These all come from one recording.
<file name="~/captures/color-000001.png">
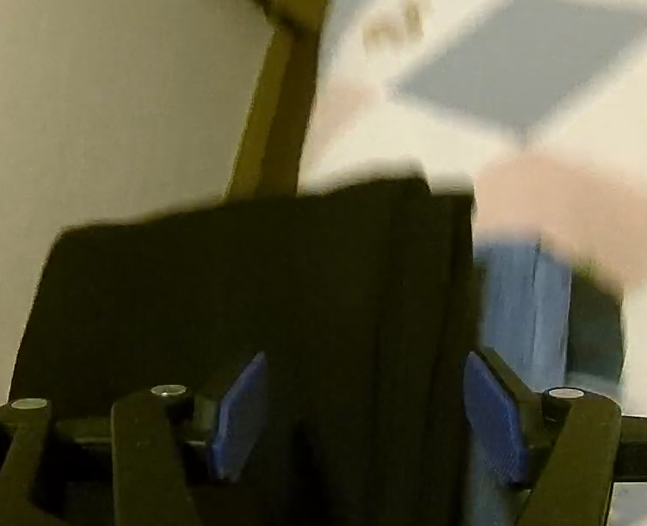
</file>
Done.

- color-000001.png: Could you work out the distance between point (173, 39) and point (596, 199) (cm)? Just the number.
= 143
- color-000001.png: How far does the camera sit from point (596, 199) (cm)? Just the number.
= 34
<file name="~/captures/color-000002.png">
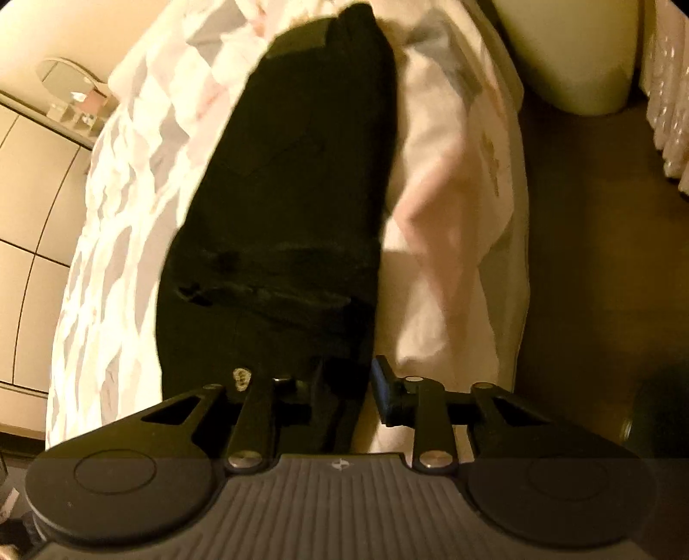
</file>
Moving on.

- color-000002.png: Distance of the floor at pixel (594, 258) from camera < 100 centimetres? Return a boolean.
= True
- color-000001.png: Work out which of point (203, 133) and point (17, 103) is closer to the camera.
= point (17, 103)
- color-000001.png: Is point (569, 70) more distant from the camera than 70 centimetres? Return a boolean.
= False
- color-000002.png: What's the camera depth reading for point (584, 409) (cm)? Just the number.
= 51
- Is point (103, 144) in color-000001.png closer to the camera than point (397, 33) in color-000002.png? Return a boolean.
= False
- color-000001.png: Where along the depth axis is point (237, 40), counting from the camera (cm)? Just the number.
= 173
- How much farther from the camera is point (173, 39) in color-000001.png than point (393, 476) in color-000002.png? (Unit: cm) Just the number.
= 150
